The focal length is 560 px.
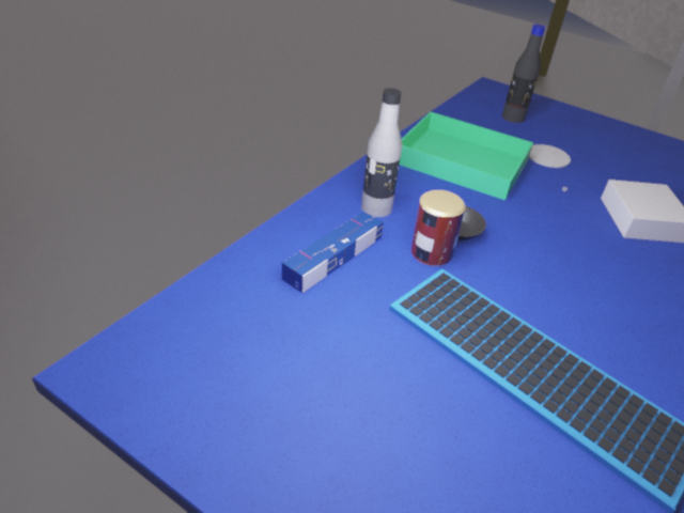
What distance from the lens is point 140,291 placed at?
80.24 inches

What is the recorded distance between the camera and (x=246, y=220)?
241.3cm

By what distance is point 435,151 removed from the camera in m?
1.25

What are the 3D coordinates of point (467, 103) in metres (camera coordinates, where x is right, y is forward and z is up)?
(0.337, 1.475, 0.411)

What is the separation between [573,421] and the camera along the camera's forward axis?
0.69 m

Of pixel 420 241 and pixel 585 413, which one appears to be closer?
pixel 585 413

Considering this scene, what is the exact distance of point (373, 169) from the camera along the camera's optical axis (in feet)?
3.20

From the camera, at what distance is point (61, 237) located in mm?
2237

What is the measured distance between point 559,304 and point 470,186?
34.6 centimetres

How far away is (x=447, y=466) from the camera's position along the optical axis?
650 millimetres

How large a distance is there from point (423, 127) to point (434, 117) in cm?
4.2

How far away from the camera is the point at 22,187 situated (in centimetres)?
248.0

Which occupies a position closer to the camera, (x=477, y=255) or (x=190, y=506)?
(x=190, y=506)

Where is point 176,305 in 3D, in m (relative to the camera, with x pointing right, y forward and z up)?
(-0.240, 0.824, -0.071)

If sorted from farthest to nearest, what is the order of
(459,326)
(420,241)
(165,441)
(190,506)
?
(420,241)
(459,326)
(165,441)
(190,506)

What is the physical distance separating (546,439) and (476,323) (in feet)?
0.63

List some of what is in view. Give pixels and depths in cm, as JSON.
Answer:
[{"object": "can", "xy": [437, 228], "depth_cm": 88.0}, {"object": "coaster", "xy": [549, 156], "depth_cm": 126.7}, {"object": "tray", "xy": [466, 152], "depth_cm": 125.3}, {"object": "bottle", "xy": [383, 158], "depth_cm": 95.7}]

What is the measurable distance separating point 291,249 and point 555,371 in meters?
0.46
